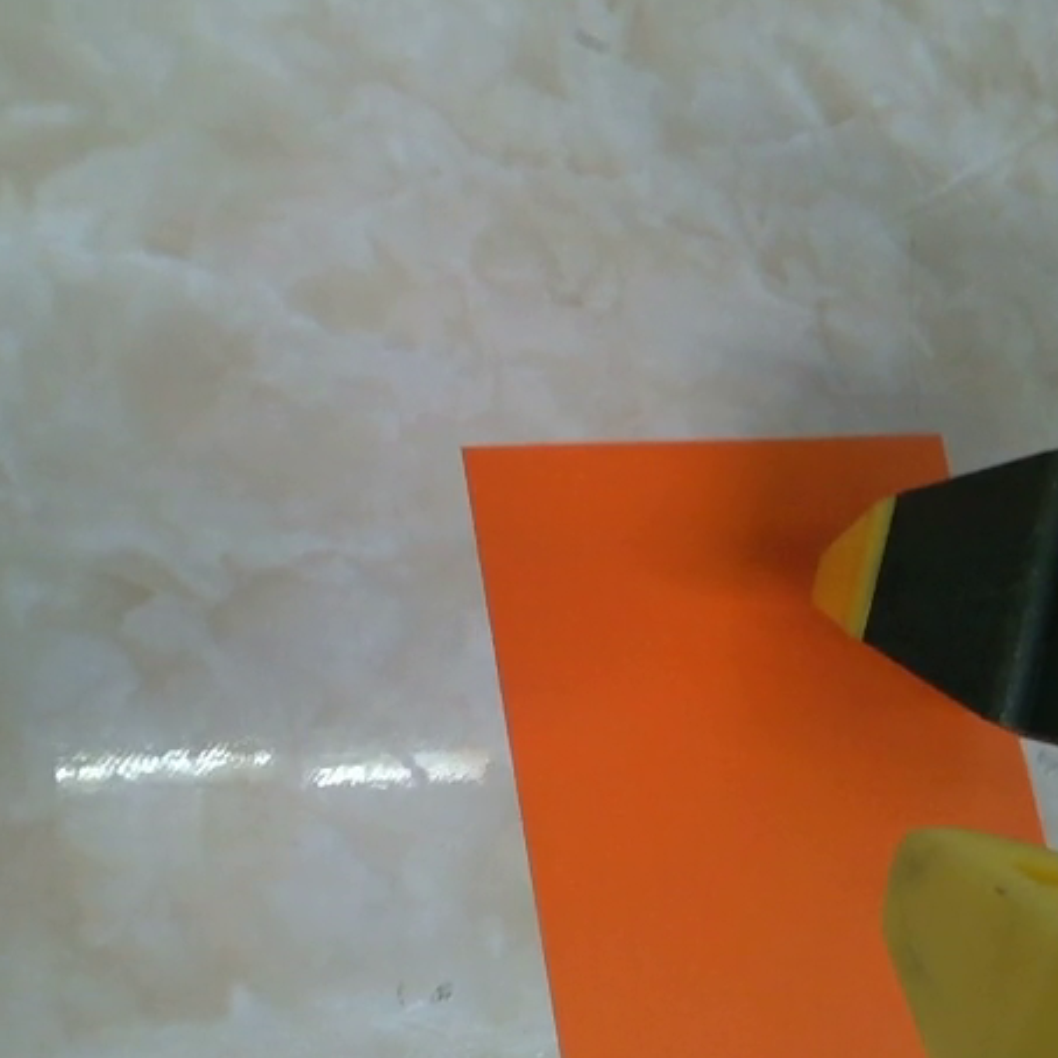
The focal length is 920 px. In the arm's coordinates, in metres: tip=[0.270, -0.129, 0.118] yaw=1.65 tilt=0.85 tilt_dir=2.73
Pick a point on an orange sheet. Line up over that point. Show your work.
Orange sheet: at (727, 764)
Spot straight below the gripper: (180, 826)
Error right in the picture ~ 0.143 m
Error up in the picture ~ 0.015 m
Picture right, in the arm's axes = (cos(yaw), sin(yaw)) = (cos(1.65), sin(1.65)) = (-0.079, 0.997)
Picture up, in the arm's axes = (-sin(yaw), cos(yaw)) = (-0.997, -0.079)
Move = error right * picture right + error up * picture up = 0.143 * (-0.079, 0.997) + 0.015 * (-0.997, -0.079) = (-0.026, 0.141) m
Goal = tip + move = (0.270, -0.129) + (-0.026, 0.141) = (0.244, 0.012) m
Distance to move = sqrt((-0.026)**2 + 0.141**2) = 0.143 m
Lined up already (within 0.02 m)? 0.143 >= 0.02, so no
